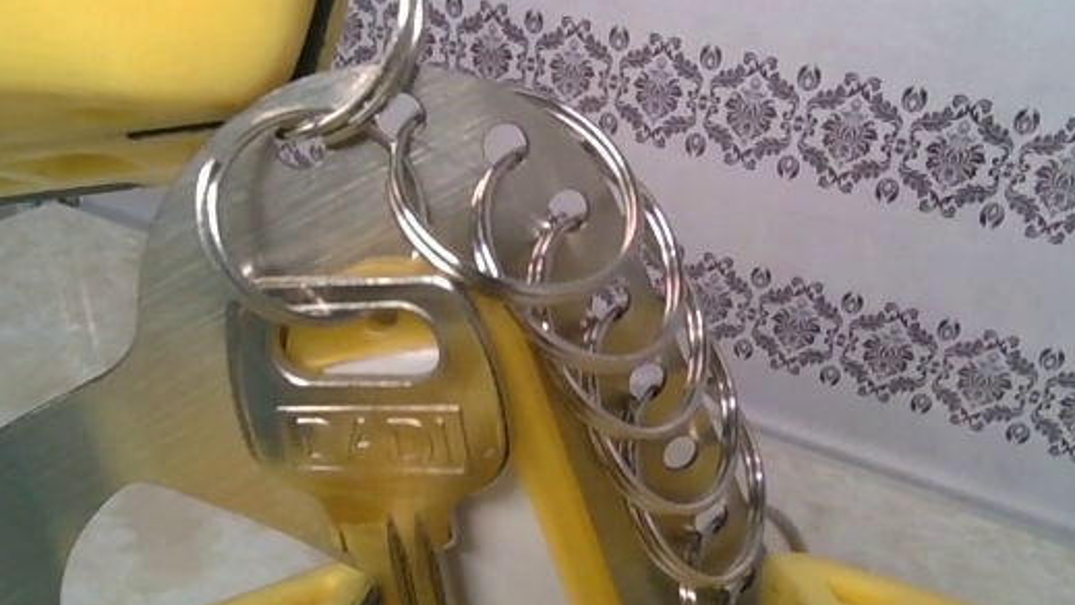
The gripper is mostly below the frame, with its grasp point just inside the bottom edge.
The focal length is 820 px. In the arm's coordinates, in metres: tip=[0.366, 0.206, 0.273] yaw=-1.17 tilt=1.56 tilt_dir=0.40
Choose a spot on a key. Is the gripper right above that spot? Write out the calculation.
Key: pixel (388, 448)
Spot straight below the gripper: (585, 594)
Error right in the picture ≈ -0.021 m
Error up in the picture ≈ -0.004 m
Picture right, in the arm's axes = (cos(yaw), sin(yaw)) = (cos(-1.17), sin(-1.17)) = (0.390, -0.921)
Picture up, in the arm's axes = (-sin(yaw), cos(yaw)) = (0.921, 0.390)
Move = error right × picture right + error up × picture up = -0.021 × (0.390, -0.921) + (-0.004) × (0.921, 0.390) = (-0.012, 0.018) m
New position = tip + move = (0.366, 0.206) + (-0.012, 0.018) = (0.354, 0.224) m
Length of the move = √((-0.012)² + 0.018²) = 0.022 m
Lined up (within 0.02 m)? 0.022 ≥ 0.02, so no
